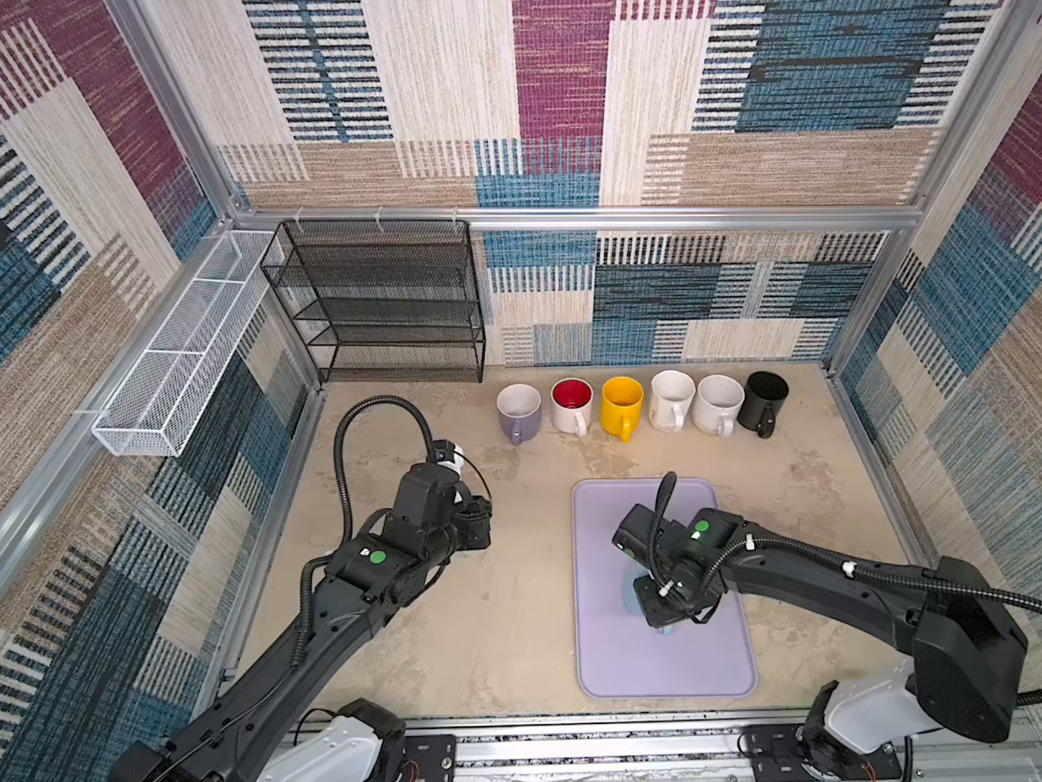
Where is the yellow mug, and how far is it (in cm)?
(623, 395), 109.2 cm
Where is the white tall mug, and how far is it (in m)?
(673, 389), 1.078 m
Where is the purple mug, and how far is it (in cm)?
(519, 403), 109.7 cm
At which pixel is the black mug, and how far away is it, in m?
(765, 391), 1.070 m
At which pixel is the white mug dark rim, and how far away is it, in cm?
(572, 397), 110.9 cm
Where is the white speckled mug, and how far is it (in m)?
(719, 397), 1.111 m
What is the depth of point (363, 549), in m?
0.558
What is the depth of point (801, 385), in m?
1.204
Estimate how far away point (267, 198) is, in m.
0.945
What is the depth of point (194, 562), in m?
0.857
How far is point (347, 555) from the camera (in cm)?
55.1
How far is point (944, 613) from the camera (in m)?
0.501
